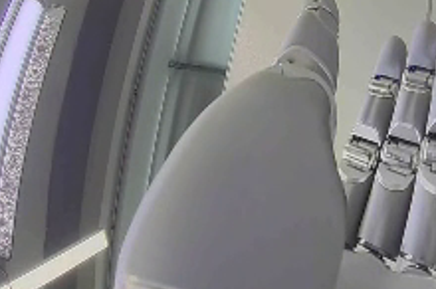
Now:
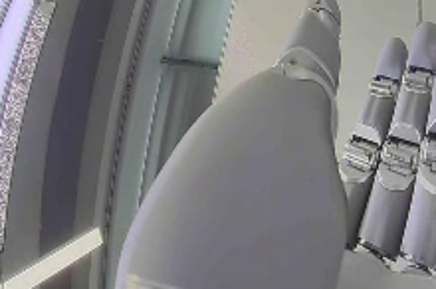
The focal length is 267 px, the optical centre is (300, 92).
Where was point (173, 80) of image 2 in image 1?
[180, 84]
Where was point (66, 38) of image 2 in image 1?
[74, 41]
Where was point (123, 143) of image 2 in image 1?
[130, 147]
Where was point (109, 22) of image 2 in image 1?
[117, 26]
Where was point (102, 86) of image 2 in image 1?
[109, 89]
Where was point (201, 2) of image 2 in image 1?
[209, 8]
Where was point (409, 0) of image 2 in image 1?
[418, 8]
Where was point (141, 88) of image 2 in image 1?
[149, 92]
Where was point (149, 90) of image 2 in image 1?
[156, 94]
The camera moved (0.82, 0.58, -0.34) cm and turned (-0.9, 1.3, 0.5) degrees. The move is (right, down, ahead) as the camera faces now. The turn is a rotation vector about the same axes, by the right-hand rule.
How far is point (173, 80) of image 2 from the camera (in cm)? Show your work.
Match in image 1: (180, 84)
Lens distortion: too large to triangulate
Depth by eye ≈ 158.4 cm
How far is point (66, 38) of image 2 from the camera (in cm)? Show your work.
Match in image 1: (74, 41)
Lens distortion: too large to triangulate
Depth by eye ≈ 131.0 cm
